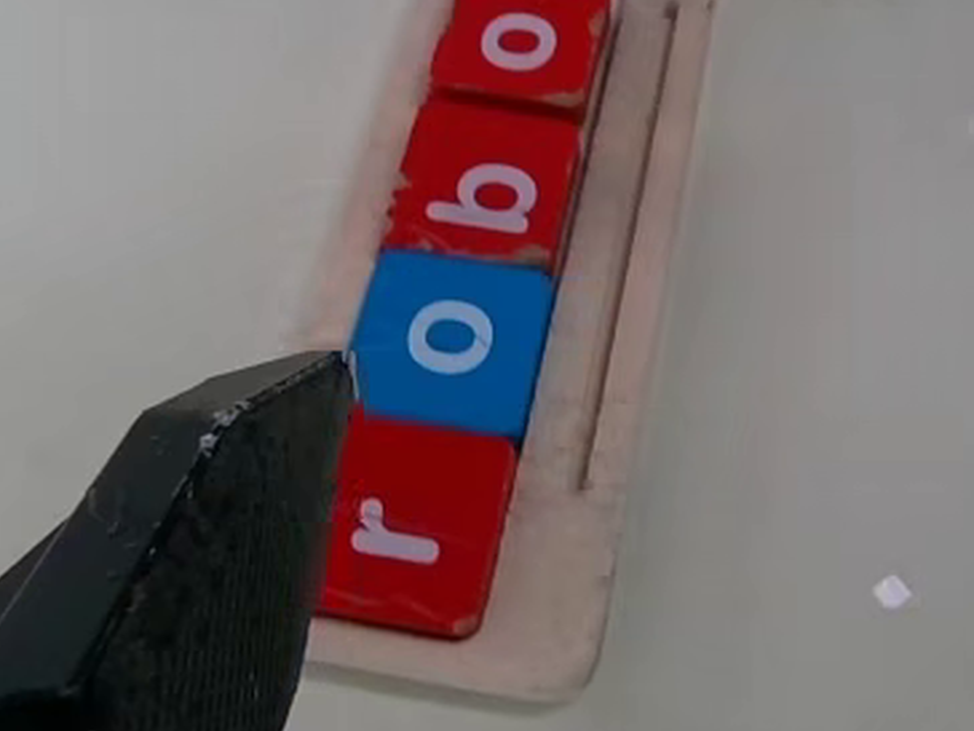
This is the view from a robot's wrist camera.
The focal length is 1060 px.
- grip width for the block at (450, 333) (inches): 1.2
- the block at (450, 333) depth estimate (inches): 7.0
